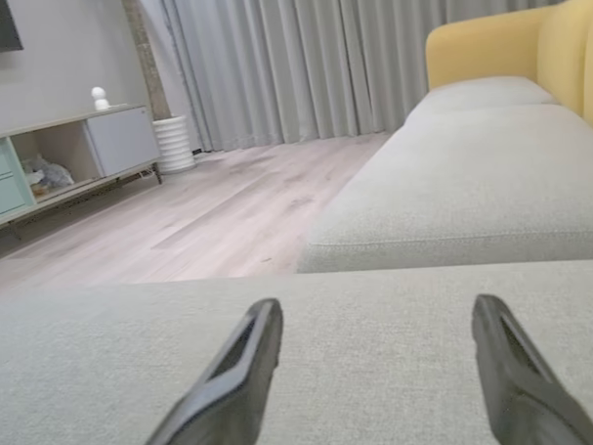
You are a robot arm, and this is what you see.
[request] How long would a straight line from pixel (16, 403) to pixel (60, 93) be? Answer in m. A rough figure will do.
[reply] About 3.0 m.
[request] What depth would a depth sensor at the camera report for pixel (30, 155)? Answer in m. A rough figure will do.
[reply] It's roughly 2.8 m from the lens.
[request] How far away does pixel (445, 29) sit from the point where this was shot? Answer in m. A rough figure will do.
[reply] Looks like 2.8 m.
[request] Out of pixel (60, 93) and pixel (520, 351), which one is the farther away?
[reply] Pixel (60, 93) is the more distant one.
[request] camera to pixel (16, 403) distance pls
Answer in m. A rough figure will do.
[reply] Close to 0.4 m.
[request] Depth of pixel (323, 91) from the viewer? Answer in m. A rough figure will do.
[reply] It's about 3.9 m away.
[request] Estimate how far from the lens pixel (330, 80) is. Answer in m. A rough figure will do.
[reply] I'd estimate 3.8 m.
